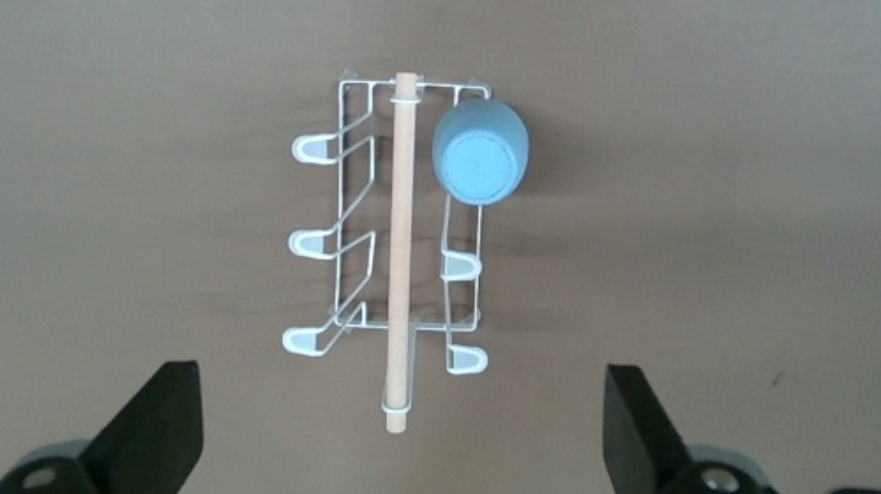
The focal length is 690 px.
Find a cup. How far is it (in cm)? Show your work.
Position in the image: (479, 152)
Edges: (433, 151), (528, 151)
Apparent size = 528 - 433 = 95 px
Actual size ~ 6.6 cm
Distance from the camera = focal length * actual size / apparent size = 690 * 6.6 / 95 = 47.9 cm
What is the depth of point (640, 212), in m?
0.632
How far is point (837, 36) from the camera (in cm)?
61.0
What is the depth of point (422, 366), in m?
0.653
